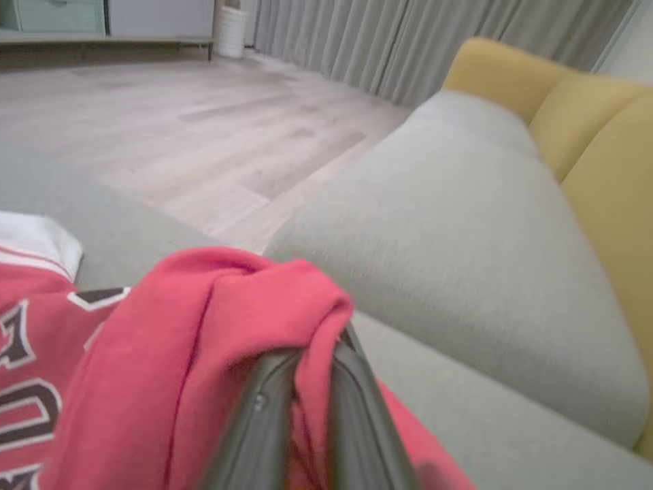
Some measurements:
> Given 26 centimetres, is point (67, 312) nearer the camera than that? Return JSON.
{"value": true}
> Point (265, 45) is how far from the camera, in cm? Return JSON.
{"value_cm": 363.4}
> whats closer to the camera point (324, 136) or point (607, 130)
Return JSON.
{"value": "point (607, 130)"}
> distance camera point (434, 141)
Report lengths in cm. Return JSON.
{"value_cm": 96.4}
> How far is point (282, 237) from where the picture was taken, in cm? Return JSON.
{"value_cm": 49.3}
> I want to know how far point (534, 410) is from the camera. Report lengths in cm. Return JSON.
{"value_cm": 29.3}
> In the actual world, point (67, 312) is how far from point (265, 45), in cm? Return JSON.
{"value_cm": 414.0}
